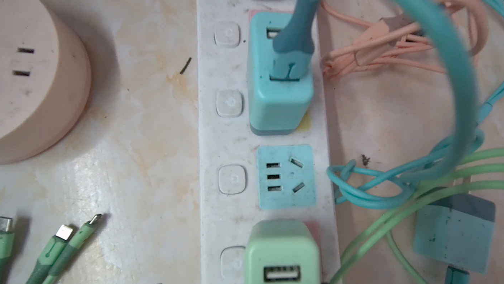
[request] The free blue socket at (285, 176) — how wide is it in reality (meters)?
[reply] Roughly 0.033 m.
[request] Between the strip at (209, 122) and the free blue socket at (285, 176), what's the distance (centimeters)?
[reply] Roughly 5.3 cm.
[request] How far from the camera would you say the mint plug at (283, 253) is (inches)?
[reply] Roughly 3.2 in.
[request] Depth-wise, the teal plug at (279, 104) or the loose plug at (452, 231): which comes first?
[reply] The teal plug.
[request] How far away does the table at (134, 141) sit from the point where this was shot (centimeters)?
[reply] Roughly 16.1 cm.
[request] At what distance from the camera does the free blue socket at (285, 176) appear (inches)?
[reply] Roughly 5.5 in.
